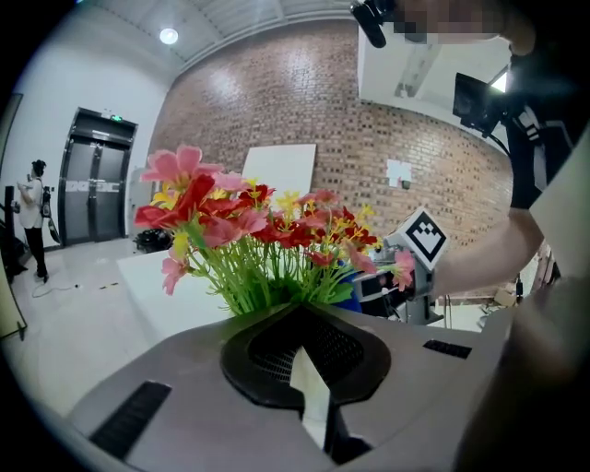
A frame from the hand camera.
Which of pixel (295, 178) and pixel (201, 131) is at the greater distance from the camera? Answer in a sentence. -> Pixel (201, 131) is deeper.
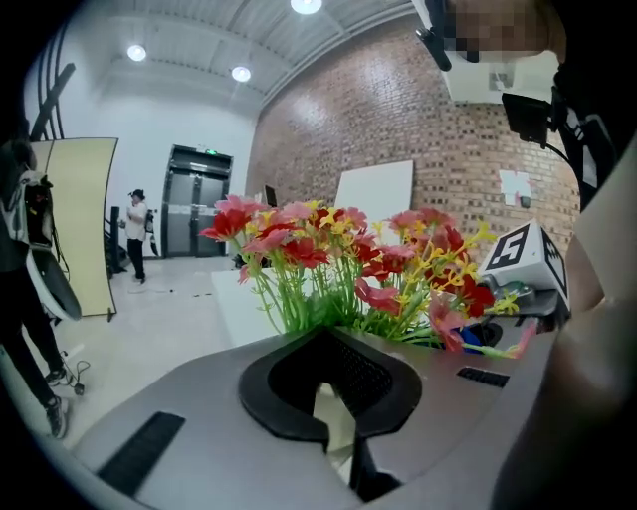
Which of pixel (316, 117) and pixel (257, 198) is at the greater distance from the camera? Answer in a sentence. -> Pixel (257, 198) is deeper.
